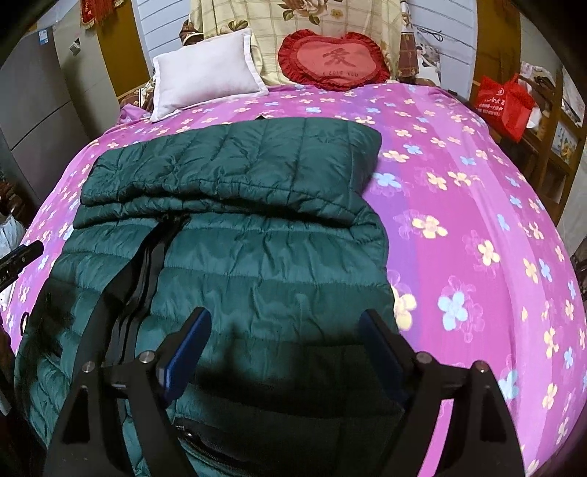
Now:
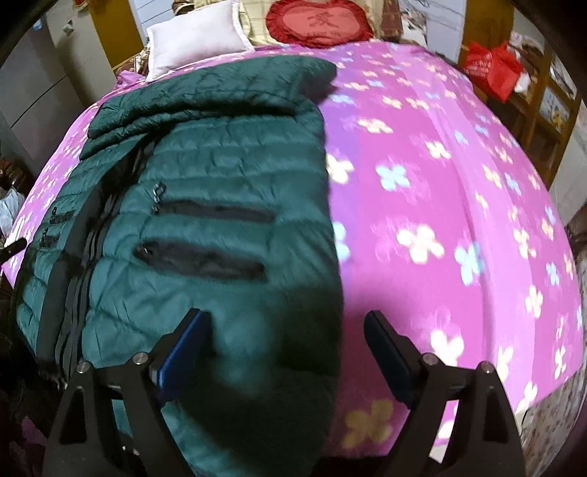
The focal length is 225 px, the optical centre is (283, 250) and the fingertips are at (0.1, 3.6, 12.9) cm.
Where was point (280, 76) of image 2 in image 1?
[332, 164]
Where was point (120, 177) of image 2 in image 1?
[126, 298]
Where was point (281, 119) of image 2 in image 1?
[334, 235]
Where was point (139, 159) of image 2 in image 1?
[146, 270]
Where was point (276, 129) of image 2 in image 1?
[332, 256]
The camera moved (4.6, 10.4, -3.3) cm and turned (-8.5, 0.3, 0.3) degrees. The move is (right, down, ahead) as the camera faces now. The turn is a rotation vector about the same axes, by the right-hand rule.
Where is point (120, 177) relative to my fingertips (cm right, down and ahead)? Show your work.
Match in image 1: (126, 298)
Lens distortion: too large to triangulate
Estimated depth ≈ 20.2 cm
Right of the camera ≈ -19.0 cm
Down from the camera ≈ -8.5 cm
Offset = (right, down, depth) - fingertips = (-19.0, -8.5, 20.2) - (0.1, 3.6, 12.9) = (-19.1, -12.1, 7.3) cm
Between the fingers? no
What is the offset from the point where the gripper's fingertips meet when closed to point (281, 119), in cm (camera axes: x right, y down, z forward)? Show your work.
Match in image 1: (334, 235)
Lens distortion: too large to triangulate
Estimated depth ≈ 22.1 cm
Right of the camera ≈ -0.2 cm
Down from the camera ≈ -14.6 cm
Offset = (right, down, depth) - fingertips = (-0.2, -14.6, 22.1) - (0.1, 3.6, 12.9) = (-0.3, -18.2, 9.2) cm
Between the fingers? no
